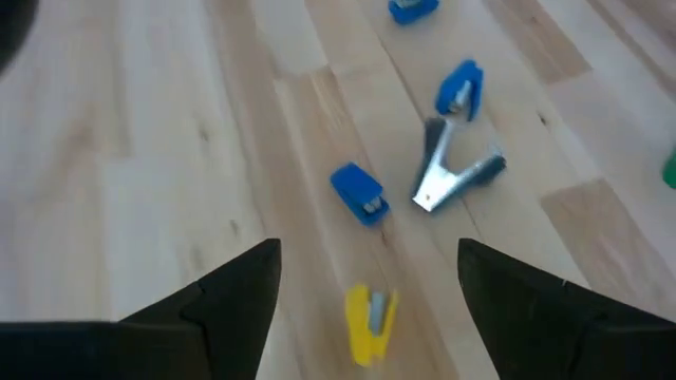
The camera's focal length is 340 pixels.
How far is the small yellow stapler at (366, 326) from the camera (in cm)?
16.6
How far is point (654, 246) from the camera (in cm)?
19.4
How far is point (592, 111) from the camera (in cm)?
23.1
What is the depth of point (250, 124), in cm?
24.0
